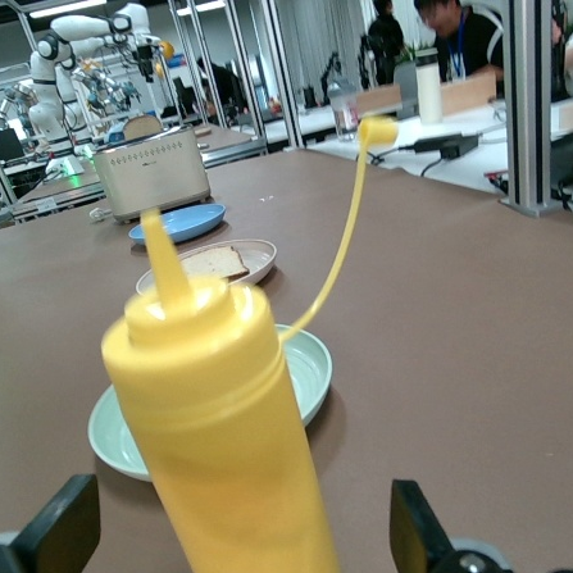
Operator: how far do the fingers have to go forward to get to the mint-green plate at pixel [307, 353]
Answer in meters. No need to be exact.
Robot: 0.27 meters.
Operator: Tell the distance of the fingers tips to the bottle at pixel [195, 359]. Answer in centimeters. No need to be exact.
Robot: 5 centimeters.
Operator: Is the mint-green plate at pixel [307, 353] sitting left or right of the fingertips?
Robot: Right.
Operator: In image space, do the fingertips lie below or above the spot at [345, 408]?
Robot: Below.
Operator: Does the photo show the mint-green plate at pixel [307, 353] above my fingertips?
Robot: Yes.
